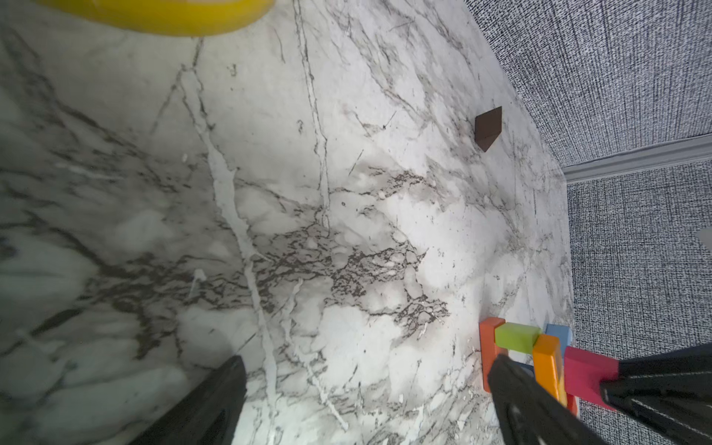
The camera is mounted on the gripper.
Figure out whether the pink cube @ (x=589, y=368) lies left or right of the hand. right
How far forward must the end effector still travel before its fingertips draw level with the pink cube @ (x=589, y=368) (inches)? 2in
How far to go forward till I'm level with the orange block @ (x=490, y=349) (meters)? 0.10m
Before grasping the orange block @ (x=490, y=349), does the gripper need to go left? nope
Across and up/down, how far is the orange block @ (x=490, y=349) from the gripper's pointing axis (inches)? 5in right and 4in down
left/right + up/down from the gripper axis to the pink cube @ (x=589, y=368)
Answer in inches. 6in right and 3in down
